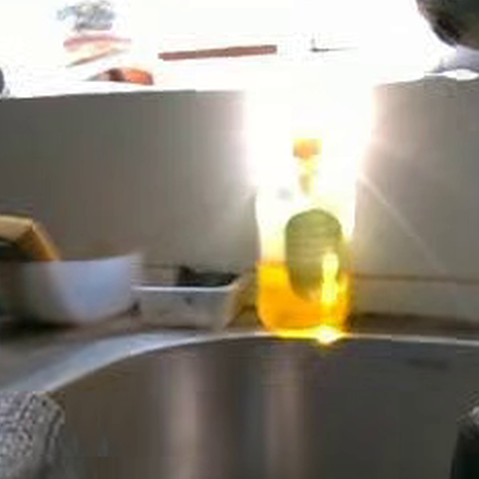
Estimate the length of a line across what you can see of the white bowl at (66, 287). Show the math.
Physical span ≈ 5.1 cm
Opposite edges: (65, 261), (68, 322)
Apparent span = √((68 - 65)² + (322 - 261)²) = 61 px
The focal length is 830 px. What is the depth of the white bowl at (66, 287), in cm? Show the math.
Depth = focal length · physical span / apparent span = 830 · 5.1 / 61 = 69.4 cm
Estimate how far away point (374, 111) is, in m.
0.649
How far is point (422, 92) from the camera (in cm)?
63.1
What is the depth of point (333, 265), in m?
0.623
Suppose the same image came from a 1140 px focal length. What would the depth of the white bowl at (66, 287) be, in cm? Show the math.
Depth = focal length · physical span / apparent span = 1140 · 5.1 / 61 = 95.3 cm
